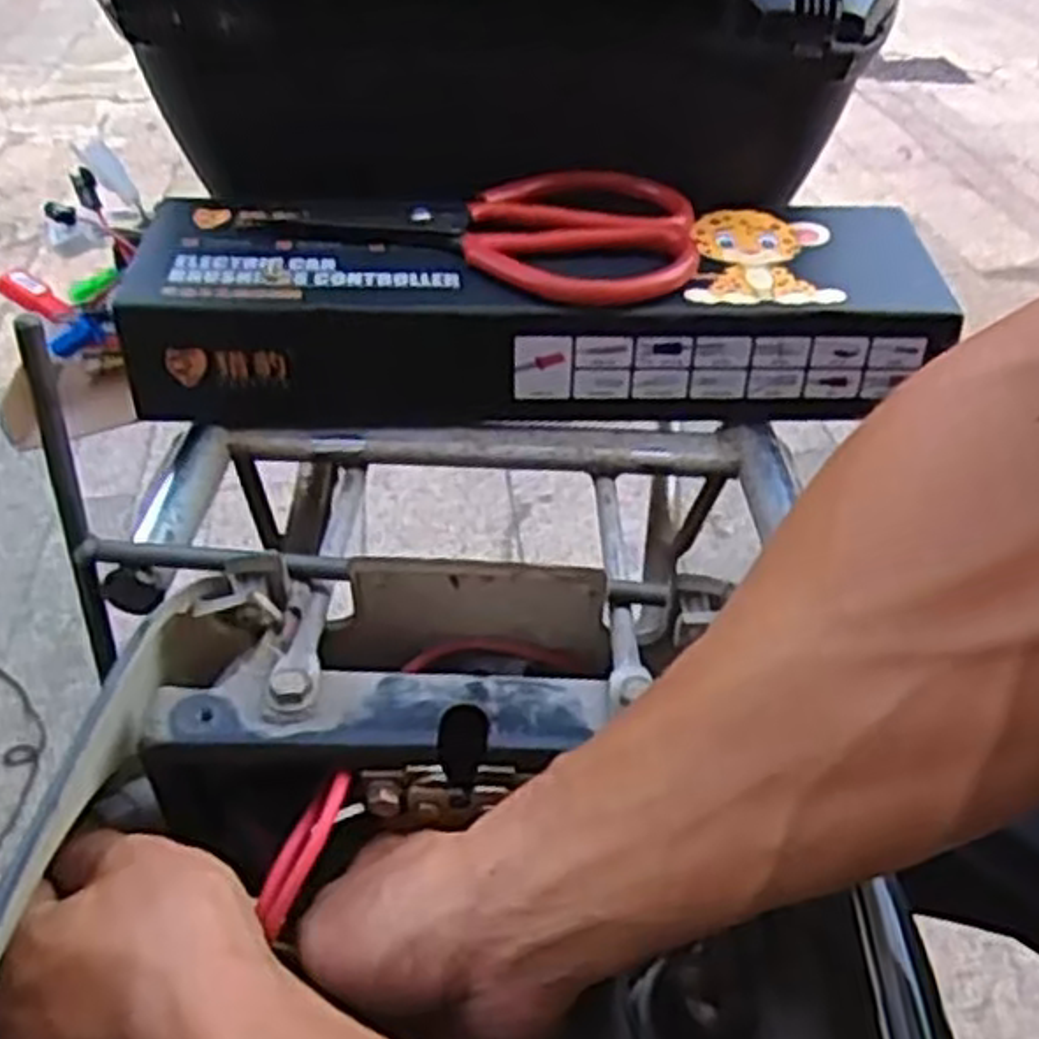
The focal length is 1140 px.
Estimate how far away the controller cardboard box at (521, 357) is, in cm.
51.0
